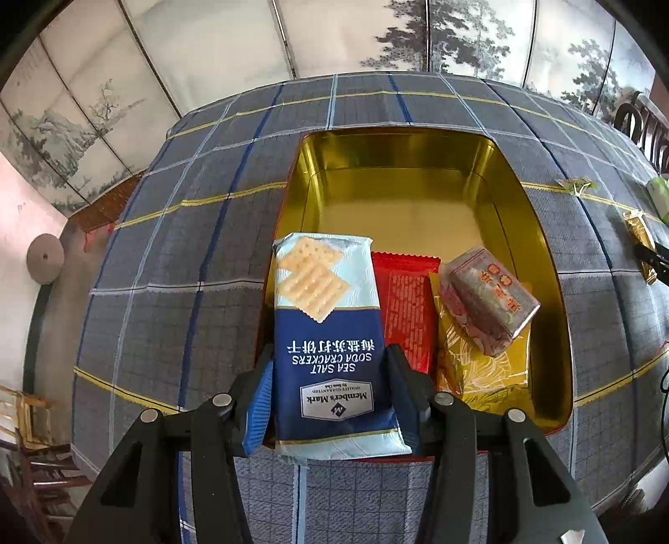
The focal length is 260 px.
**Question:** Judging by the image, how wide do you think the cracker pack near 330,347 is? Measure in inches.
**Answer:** About 1.9 inches

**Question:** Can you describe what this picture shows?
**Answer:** A black gripper holds a blue and white snack packet over a shiny gold tray with other wrapped items in it, on a table with a checked cloth.

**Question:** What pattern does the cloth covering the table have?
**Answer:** The cloth has a plaid pattern, with blue, white and yellow lines crossing a dark grey-blue background.

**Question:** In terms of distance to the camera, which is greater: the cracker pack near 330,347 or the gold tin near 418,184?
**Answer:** The gold tin

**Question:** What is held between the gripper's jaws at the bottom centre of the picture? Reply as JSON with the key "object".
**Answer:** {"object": "blue and white cracker packet"}

